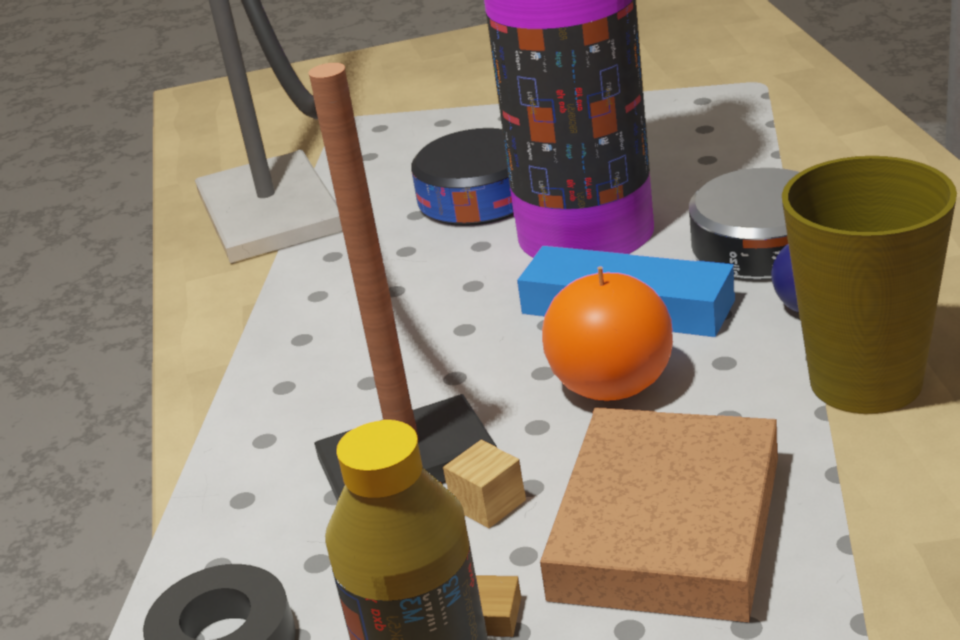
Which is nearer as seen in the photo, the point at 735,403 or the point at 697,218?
the point at 735,403

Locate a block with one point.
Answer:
[675,281]

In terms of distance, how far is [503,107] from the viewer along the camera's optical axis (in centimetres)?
83.9

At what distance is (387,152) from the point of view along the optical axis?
104.6 centimetres

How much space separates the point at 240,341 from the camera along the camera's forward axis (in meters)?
0.846

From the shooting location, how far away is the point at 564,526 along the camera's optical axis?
0.626 metres

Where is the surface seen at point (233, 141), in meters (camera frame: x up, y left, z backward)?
(0.140, 0.194, -1.103)

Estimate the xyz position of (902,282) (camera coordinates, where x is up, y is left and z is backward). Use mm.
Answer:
(17, -197, -653)

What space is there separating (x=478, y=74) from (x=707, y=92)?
198 millimetres

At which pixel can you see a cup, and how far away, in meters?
[868, 275], 0.651 meters

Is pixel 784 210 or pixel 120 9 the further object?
pixel 120 9

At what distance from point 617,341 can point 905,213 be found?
0.157 m

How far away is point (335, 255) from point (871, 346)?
37.9 centimetres

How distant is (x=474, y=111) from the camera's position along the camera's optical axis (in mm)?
1088

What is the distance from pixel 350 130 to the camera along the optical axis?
61.6cm

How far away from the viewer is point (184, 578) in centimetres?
64.0

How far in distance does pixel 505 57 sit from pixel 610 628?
0.355 metres

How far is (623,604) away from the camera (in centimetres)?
60.9

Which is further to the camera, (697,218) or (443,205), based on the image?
(443,205)
